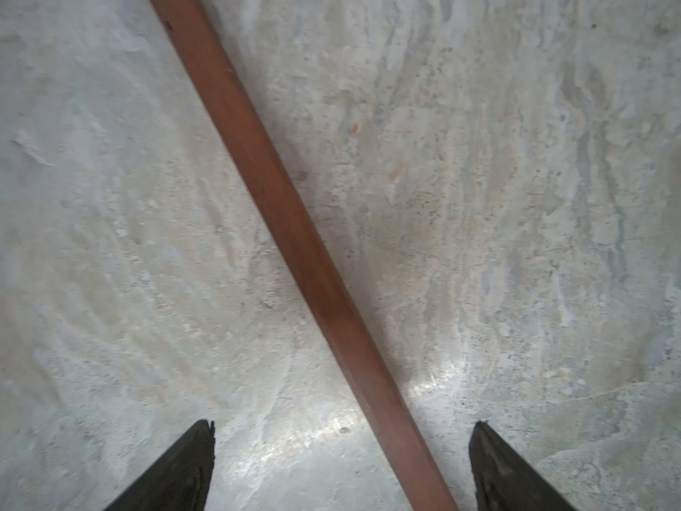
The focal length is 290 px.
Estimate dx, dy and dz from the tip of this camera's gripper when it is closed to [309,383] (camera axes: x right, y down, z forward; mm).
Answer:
(-17, 9, 60)

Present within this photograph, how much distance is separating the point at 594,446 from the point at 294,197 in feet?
0.635

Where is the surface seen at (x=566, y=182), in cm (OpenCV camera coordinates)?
(10.9, -3.2, 13.9)

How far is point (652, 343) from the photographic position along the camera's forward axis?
0.136 m

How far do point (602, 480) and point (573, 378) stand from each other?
53 mm

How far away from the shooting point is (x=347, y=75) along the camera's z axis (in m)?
0.146

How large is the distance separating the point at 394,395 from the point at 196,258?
0.408ft

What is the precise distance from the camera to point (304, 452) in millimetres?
153

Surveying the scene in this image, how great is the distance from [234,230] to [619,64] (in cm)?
19.8

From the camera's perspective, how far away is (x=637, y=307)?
0.447 feet

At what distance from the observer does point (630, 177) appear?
0.446ft

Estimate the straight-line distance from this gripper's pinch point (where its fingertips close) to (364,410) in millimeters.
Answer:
59

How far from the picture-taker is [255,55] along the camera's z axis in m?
0.149

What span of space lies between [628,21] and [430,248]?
0.421 ft

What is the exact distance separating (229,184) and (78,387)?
0.468 ft

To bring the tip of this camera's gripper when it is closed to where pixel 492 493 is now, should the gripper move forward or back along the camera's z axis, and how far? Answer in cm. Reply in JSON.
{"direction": "back", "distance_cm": 1.8}

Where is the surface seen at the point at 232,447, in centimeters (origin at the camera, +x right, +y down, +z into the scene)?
(-6.1, 10.1, 15.7)

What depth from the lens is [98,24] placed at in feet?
0.511

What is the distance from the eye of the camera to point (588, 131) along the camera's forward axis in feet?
0.450

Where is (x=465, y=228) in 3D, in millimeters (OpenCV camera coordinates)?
(63, -12, 143)

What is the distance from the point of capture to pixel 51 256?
6.42 inches

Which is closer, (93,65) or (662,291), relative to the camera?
(662,291)

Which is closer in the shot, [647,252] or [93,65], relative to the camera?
[647,252]

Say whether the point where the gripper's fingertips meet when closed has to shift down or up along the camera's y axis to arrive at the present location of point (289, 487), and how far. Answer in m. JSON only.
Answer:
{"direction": "down", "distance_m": 0.066}
